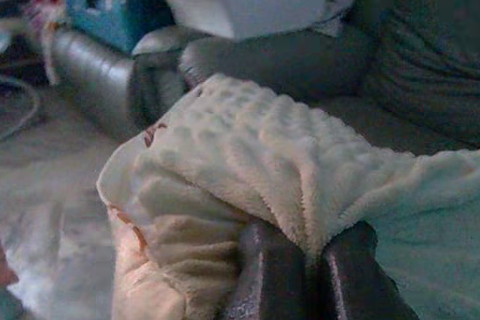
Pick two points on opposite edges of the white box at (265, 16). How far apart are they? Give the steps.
Real size ≈ 41.1 cm
Edge pixels: (174, 16), (321, 16)
Size in pixels = 321 − 174 = 147 px
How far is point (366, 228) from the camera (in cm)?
9.2
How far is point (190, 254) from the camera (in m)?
0.098
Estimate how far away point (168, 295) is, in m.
0.086
